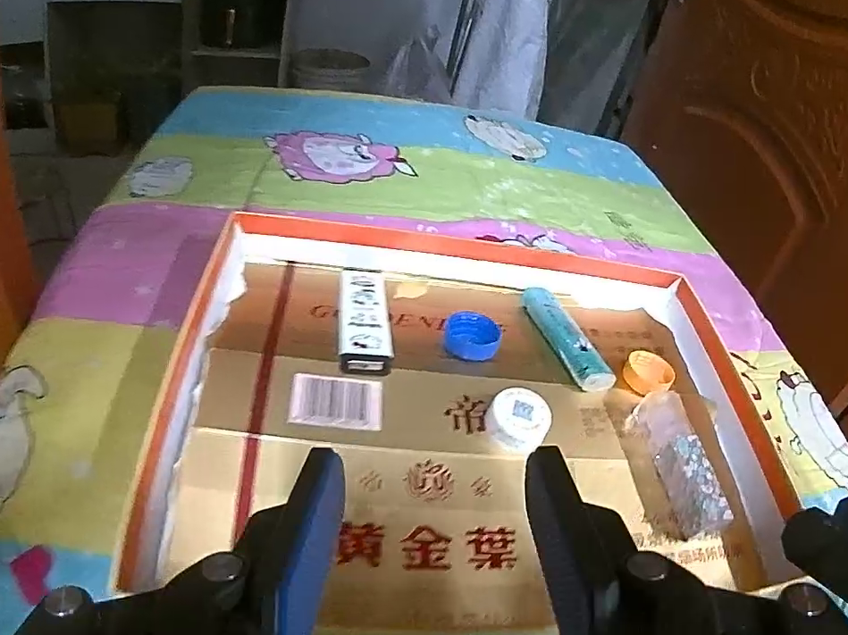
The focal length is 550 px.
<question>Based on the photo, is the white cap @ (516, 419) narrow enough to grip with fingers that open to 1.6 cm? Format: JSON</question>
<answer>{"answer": false}</answer>
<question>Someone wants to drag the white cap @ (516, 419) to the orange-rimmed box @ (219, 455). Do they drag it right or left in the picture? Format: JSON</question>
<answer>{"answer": "left"}</answer>
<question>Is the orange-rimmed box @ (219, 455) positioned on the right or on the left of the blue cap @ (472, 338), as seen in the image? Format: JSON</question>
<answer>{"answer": "left"}</answer>
